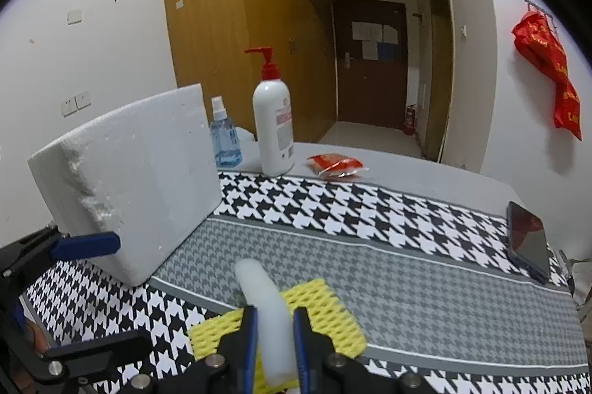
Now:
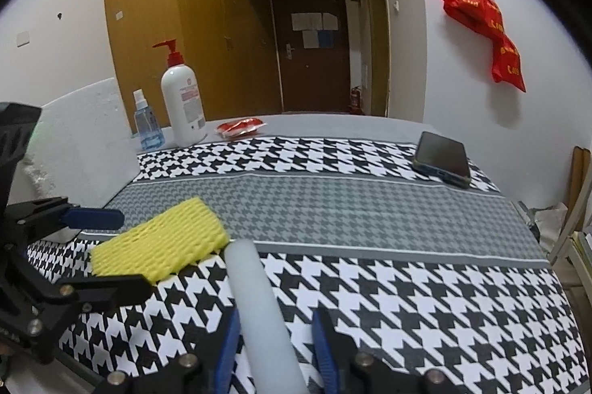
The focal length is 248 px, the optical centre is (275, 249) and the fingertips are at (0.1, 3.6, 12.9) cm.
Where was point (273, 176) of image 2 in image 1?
[390, 253]
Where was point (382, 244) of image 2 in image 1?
[488, 358]
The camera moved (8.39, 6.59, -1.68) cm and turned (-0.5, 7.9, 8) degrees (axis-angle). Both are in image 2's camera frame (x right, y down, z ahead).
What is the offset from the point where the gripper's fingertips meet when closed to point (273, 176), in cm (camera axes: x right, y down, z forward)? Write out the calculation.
Same point in image 1: (390, 253)
Lens distortion: too large to triangulate
Depth by eye ≈ 25.6 cm
Right of the camera ≈ -0.2 cm
Down from the camera ≈ -7.8 cm
Offset = (right, down, depth) − fingertips = (-0.2, -7.8, 25.6) − (0.1, 3.6, 12.9) = (-0.3, -11.4, 12.7) cm
Would closing now pinch that exact spot? no
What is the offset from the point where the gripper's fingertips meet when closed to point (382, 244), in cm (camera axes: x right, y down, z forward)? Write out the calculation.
Same point in image 1: (488, 358)
Lens distortion: too large to triangulate
Depth by eye ≈ 16.7 cm
Right of the camera ≈ 7.8 cm
Down from the camera ≈ -0.4 cm
Offset = (right, down, depth) − fingertips = (7.8, -0.4, 16.7) − (0.1, 3.6, 12.9) = (7.7, -4.0, 3.8) cm
Would closing now pinch that exact spot? no
